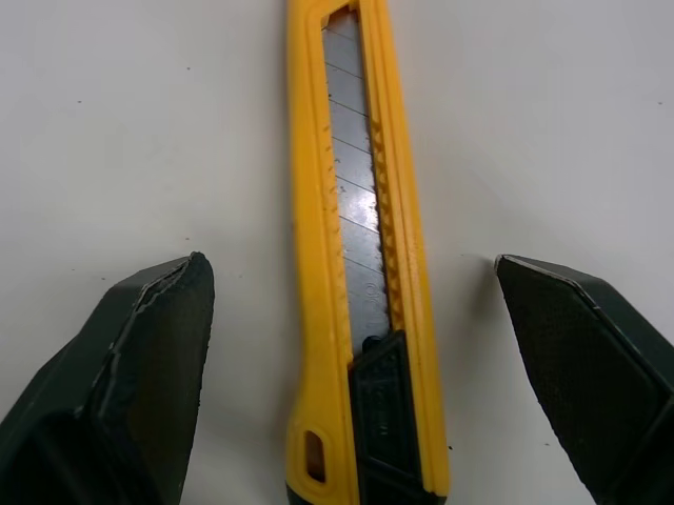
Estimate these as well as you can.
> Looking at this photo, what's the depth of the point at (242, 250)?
3.8 in, roughly.
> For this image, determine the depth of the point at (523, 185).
The point at (523, 185) sits about 4.1 in away.
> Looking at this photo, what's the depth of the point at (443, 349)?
Depth: 3.9 in.
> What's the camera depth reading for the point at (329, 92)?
3.9 in.
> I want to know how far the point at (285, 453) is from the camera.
3.4 in from the camera.
